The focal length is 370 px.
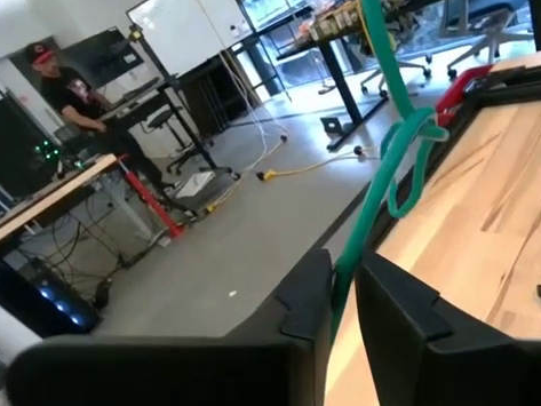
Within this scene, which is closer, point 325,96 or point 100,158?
point 100,158

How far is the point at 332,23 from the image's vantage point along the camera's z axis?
7.079 feet

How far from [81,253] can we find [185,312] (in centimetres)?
166.6

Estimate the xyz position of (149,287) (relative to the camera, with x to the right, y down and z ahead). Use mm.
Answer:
(-817, 577, 2587)

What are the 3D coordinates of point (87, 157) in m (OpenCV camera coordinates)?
(-1.443, -0.362, 3.065)

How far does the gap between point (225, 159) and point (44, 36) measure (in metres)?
2.082

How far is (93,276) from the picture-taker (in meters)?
3.092

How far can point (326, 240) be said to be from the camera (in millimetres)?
1955

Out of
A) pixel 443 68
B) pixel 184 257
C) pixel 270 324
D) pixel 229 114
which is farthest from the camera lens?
pixel 229 114

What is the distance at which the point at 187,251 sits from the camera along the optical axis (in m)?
2.770

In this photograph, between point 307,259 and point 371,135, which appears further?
point 371,135

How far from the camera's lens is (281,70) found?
479.6 cm

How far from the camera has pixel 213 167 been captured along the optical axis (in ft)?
11.989

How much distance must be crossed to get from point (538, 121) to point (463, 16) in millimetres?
2614

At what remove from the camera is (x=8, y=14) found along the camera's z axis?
3626mm

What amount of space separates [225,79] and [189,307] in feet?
10.776

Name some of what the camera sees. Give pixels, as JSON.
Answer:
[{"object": "green cord", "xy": [384, 169]}]

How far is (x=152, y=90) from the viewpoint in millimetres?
3180
